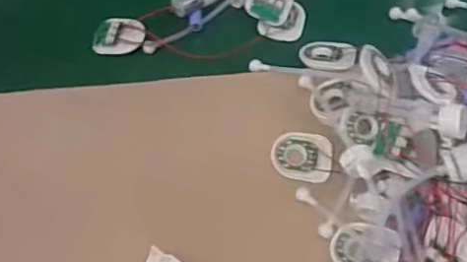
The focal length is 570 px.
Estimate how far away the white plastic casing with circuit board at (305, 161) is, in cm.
56.1
